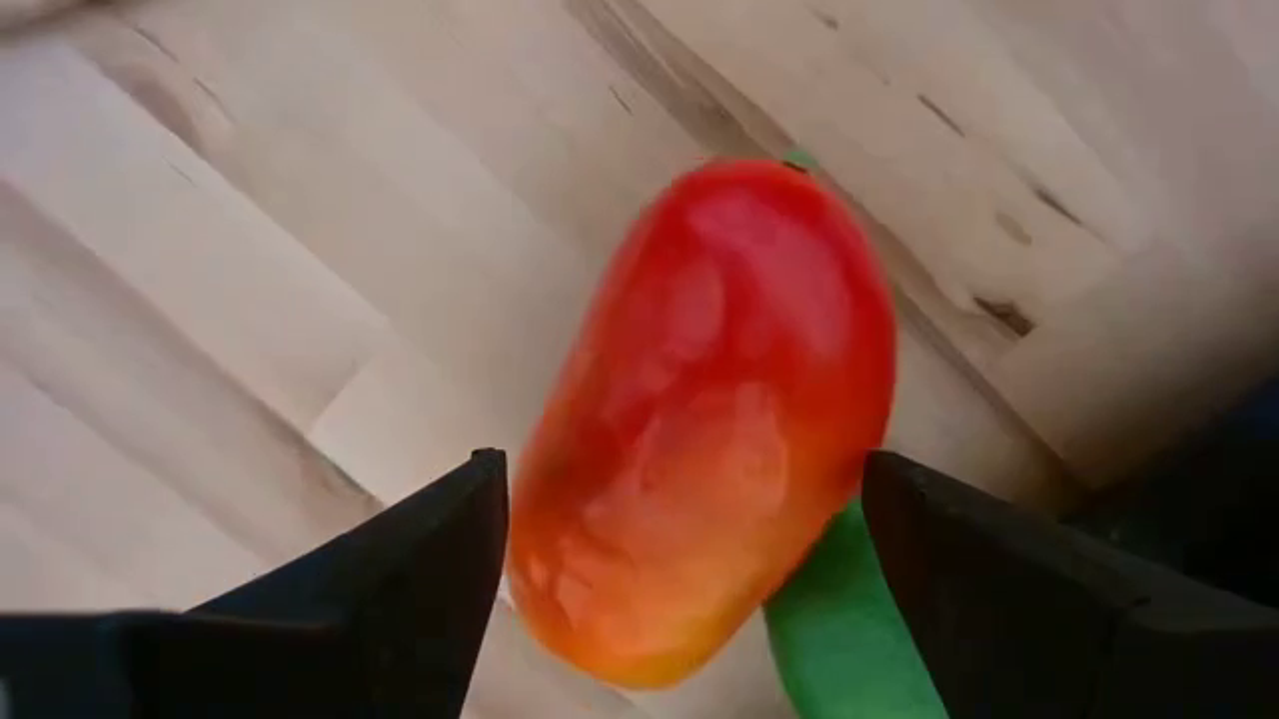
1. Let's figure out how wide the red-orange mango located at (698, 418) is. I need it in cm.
My estimate is 5cm.
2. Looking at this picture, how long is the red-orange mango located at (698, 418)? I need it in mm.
My estimate is 88mm.
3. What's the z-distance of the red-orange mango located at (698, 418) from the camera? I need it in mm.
It's roughly 100mm from the lens.
